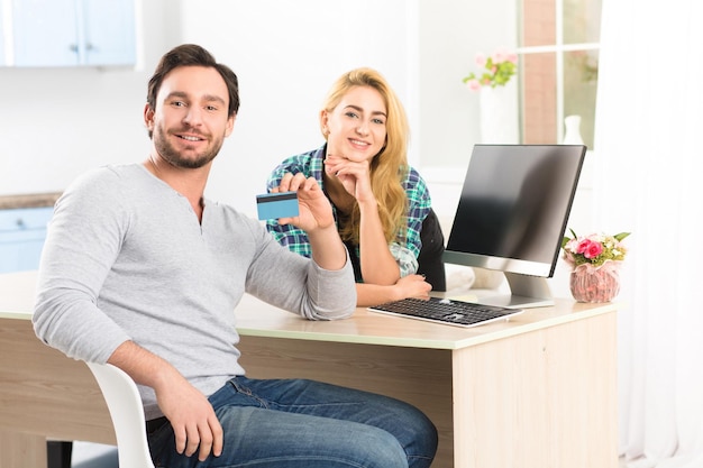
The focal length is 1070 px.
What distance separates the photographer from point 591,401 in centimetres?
245

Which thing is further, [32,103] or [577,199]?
[32,103]

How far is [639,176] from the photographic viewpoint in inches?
142

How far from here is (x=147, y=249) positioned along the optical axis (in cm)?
209

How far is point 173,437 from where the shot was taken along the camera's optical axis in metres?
2.04

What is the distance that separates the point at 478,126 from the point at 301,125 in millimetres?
1037

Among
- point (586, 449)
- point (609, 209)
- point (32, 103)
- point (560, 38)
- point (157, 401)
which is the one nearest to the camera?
point (157, 401)

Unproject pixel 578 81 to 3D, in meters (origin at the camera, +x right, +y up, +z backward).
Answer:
(0.93, 0.63, -4.38)

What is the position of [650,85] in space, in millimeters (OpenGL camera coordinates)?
(999, 495, -3564)

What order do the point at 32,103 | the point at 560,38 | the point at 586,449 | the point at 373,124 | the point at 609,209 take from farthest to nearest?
the point at 32,103 > the point at 560,38 > the point at 609,209 > the point at 373,124 > the point at 586,449

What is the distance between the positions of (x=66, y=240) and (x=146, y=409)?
1.22 ft

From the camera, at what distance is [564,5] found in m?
4.40

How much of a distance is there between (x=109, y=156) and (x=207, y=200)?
368 cm

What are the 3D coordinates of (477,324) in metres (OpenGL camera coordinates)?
(0.26, -0.19, -2.21)

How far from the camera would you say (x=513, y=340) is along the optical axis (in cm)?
222

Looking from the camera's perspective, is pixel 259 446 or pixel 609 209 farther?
pixel 609 209

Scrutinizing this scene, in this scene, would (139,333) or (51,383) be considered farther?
(51,383)

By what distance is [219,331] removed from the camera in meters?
2.18

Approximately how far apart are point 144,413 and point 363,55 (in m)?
3.12

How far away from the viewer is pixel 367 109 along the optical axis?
2924 mm

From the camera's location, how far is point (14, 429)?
9.48ft

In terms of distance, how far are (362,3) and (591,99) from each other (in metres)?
1.21

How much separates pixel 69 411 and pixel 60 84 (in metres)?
3.16
